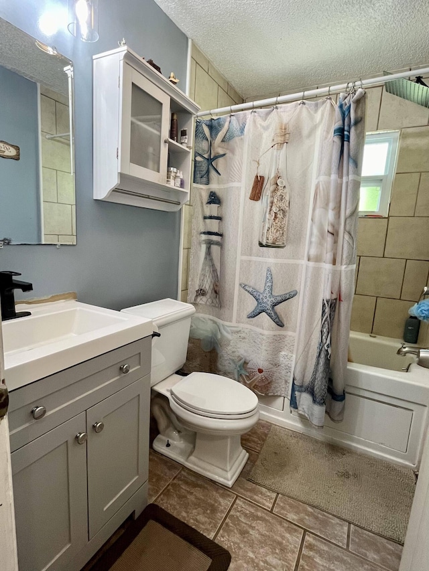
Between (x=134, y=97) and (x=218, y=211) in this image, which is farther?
(x=218, y=211)

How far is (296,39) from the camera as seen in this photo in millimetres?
1809

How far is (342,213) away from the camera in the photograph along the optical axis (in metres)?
1.58

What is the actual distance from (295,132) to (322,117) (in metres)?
0.15

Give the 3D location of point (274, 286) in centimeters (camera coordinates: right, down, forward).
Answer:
(37, 0, 184)

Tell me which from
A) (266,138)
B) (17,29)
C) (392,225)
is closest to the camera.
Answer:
(17,29)

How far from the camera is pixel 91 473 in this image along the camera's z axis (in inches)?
39.4

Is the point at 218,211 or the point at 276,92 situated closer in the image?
the point at 218,211

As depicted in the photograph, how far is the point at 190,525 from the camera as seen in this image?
4.25 feet

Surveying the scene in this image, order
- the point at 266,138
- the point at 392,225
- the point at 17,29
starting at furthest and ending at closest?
the point at 392,225 > the point at 266,138 > the point at 17,29

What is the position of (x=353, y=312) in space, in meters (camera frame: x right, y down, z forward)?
(1.13, 0.22, 2.43)

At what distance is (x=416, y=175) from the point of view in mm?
2123

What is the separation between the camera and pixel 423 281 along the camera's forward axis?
2170mm

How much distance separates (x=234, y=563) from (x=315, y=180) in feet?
5.91

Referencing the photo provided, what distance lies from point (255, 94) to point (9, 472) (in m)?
2.83

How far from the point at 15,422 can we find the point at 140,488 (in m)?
0.75

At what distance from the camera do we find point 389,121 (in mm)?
2145

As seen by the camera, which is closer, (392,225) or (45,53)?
(45,53)

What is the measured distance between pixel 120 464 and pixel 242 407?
1.92ft

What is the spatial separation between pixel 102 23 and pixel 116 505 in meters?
2.01

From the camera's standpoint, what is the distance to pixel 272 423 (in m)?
2.02

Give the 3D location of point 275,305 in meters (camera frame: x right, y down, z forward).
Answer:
(0.37, 0.12, 1.85)

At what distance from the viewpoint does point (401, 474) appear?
1619mm
